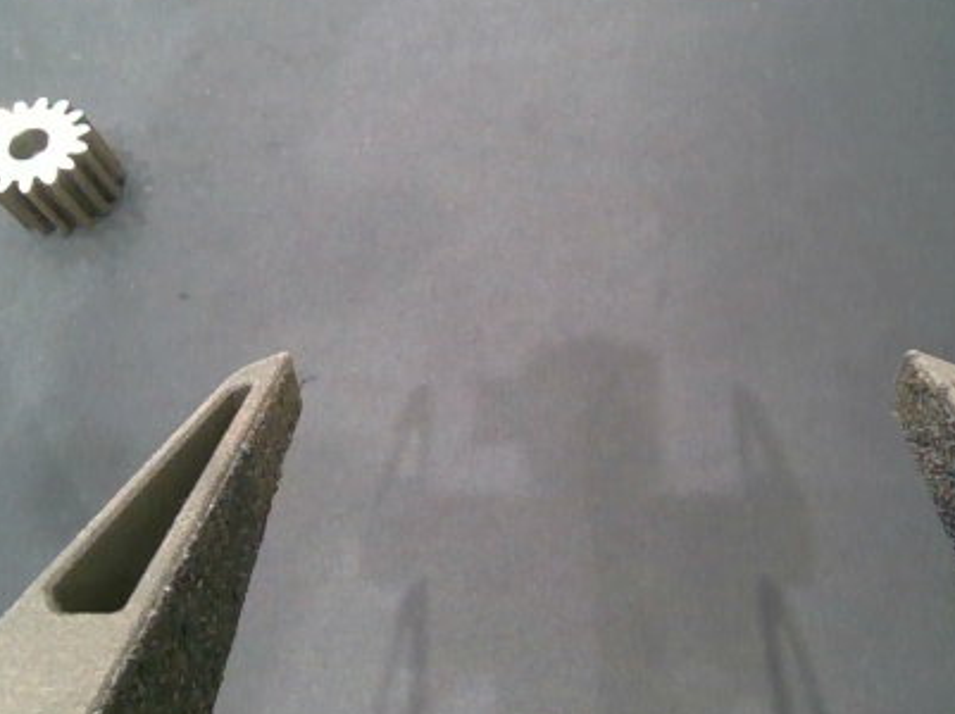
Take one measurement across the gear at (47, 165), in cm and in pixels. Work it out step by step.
Real size ≈ 4.1 cm
Opposite edges: (8, 208), (87, 122)
Size in pixels = √((87 − 8)² + (208 − 122)²) = 117 px
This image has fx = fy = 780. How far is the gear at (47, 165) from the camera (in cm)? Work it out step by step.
Depth = focal length × real size / size in pixels = 780 × 4.1 / 117 = 27.3 cm
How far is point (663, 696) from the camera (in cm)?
21.5
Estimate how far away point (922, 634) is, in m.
0.219
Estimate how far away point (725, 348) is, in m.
0.256
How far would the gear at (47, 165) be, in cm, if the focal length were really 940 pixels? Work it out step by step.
Depth = focal length × real size / size in pixels = 940 × 4.1 / 117 = 32.9 cm
